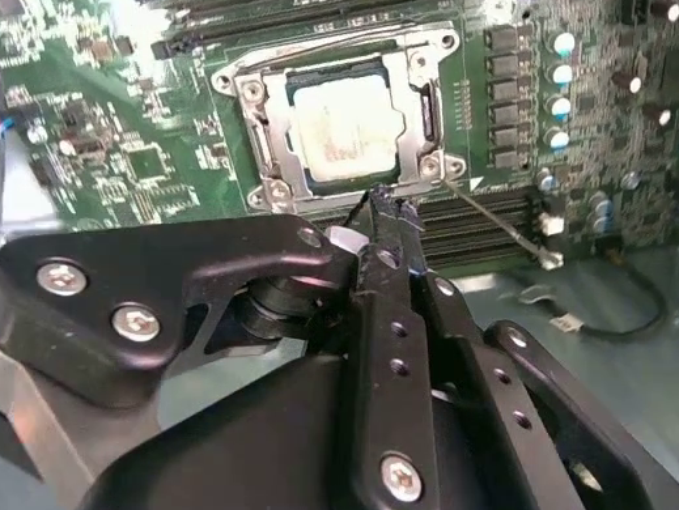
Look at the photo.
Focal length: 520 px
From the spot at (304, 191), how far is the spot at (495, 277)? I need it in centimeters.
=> 11.1 centimeters.
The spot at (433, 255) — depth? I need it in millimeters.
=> 263 millimeters.
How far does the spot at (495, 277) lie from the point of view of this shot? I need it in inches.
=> 10.6 inches.
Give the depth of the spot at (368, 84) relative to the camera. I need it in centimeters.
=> 21.0 centimeters.
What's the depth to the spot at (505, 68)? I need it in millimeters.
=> 209 millimeters.
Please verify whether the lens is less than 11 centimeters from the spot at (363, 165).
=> No.
